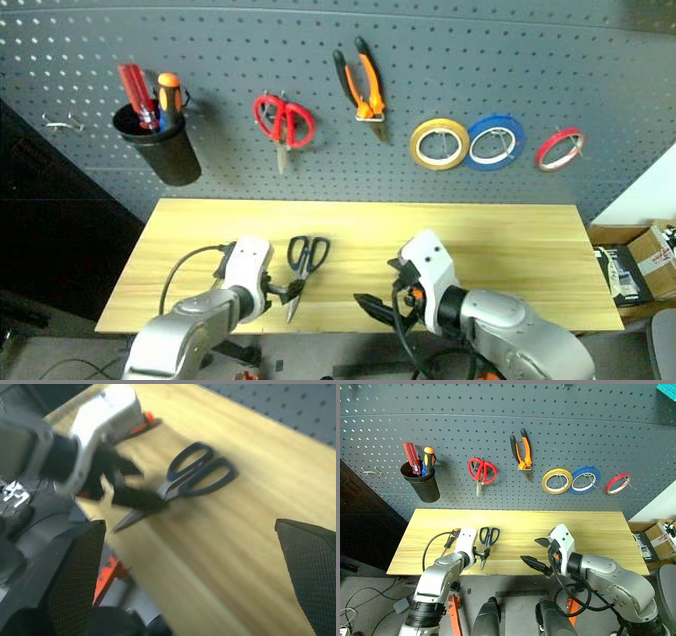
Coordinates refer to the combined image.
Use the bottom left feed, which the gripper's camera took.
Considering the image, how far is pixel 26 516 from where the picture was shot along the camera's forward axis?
1.261m

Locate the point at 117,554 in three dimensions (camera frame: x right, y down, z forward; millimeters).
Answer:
(-61, 54, 313)

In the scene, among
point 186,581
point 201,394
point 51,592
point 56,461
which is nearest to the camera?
point 51,592

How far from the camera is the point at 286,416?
339 mm

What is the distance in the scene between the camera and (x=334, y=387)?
262mm

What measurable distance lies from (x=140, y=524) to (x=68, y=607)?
257mm

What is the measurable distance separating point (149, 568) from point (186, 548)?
4.7 cm

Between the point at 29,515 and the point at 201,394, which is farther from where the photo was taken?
the point at 29,515

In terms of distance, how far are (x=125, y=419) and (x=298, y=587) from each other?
201mm

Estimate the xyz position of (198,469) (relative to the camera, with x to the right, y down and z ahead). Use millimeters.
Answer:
(41, -55, 350)

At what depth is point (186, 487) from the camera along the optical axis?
33.5cm

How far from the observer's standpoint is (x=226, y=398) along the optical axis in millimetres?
409

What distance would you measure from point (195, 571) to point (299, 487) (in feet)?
0.512

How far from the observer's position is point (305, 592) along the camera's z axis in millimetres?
85

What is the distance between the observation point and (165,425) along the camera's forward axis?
0.413 meters

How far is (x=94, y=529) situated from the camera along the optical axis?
93mm

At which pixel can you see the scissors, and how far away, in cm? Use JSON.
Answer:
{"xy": [197, 474], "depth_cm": 34.3}

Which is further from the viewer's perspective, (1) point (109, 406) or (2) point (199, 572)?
(2) point (199, 572)
